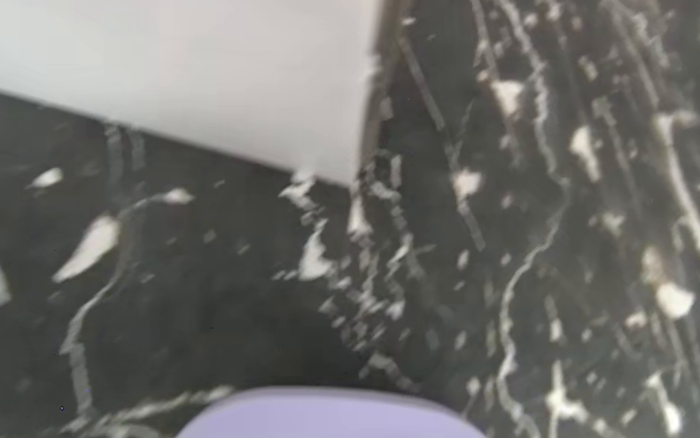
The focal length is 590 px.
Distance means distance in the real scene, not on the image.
Question: Let me check the distance from point <685, 126> to point <659, 1>.
Answer: 2.9 centimetres

Question: Let me check the distance from point <455, 375> to point <72, 66>.
Answer: 9.3 centimetres

Question: Let me check the distance from point <330, 155> to point <451, 172>.
Answer: 3.0 centimetres

Question: how far away is point <24, 378> from the camera in this shot
Answer: 12.0 centimetres

Question: Point <72, 66> — depth?
Answer: 10.9 centimetres

Question: Distance of point <330, 155> from the lens?
Answer: 11.6 centimetres

Question: Is distance camera to point <455, 375> smaller than 29 centimetres?
Answer: yes

